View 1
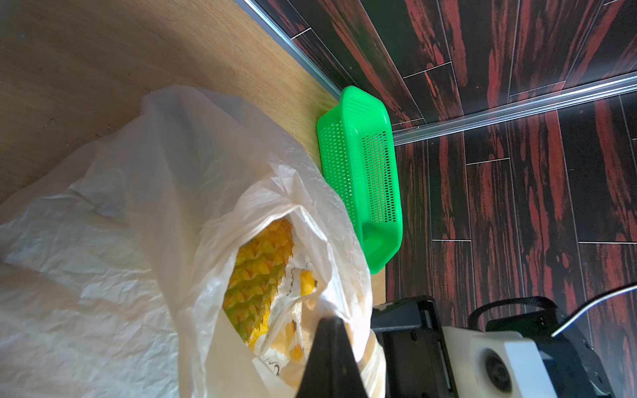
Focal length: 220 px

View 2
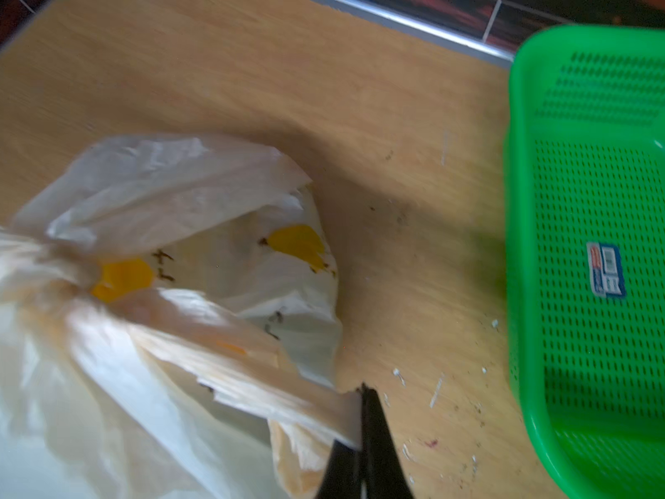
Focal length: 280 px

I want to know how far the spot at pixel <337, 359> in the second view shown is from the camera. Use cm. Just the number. 28.1
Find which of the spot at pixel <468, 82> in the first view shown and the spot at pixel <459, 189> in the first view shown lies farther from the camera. spot at pixel <459, 189> in the first view shown
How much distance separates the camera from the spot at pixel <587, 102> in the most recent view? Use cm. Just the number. 28.6
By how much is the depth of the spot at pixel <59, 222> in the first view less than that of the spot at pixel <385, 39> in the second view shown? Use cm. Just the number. 22.1
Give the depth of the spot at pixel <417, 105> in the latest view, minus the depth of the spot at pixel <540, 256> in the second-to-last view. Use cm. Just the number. -22.5
